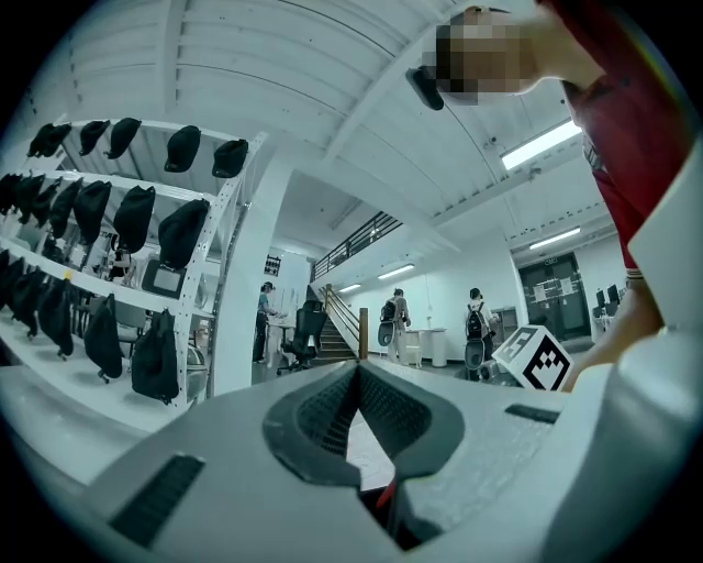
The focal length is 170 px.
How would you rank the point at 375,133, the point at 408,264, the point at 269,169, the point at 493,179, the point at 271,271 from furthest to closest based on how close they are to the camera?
the point at 271,271, the point at 408,264, the point at 493,179, the point at 375,133, the point at 269,169

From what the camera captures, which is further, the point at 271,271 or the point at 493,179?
the point at 271,271

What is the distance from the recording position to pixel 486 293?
2.648m

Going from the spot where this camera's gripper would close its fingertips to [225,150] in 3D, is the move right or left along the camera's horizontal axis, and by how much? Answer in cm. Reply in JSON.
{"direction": "left", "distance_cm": 55.4}

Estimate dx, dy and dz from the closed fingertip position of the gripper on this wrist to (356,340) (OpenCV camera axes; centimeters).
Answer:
(7.6, 132.8, 366.2)

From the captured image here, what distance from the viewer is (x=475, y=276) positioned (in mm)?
2867

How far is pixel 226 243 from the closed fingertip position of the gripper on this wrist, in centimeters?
103.7

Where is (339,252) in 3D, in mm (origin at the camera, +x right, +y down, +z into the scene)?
(-396, -897, 5045)

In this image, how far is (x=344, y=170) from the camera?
173.0cm

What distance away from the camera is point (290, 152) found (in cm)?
138.2

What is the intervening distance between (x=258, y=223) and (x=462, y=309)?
11.682 ft

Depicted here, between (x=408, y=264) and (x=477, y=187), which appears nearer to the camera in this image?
(x=477, y=187)

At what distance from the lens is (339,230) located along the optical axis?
507.4 centimetres

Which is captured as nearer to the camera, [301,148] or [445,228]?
[301,148]

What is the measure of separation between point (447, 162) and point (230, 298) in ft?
8.329

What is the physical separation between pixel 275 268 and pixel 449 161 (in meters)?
5.876

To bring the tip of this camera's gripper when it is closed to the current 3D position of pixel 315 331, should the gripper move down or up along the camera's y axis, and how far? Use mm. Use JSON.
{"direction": "down", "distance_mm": 641}

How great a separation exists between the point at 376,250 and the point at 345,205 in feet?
5.287

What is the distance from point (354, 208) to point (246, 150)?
12.423 feet

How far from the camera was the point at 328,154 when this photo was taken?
149.1cm

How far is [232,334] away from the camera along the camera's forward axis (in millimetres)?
841

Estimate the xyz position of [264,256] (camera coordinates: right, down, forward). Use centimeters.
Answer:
(-62.7, -17.5, 108.9)

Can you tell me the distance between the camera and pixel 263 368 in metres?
2.277

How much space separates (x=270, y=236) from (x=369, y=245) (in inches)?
102.88

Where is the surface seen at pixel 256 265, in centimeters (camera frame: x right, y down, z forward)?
(-65.3, -10.8, 103.4)

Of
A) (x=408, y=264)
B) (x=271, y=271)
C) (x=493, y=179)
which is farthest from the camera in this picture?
(x=271, y=271)

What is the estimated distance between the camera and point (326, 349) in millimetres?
3270
